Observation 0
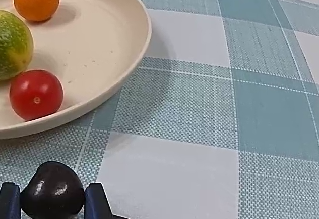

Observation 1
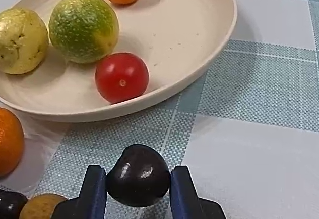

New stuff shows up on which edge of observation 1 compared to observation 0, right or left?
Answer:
left
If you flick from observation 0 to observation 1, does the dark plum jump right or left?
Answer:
right
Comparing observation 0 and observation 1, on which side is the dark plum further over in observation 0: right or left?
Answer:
left
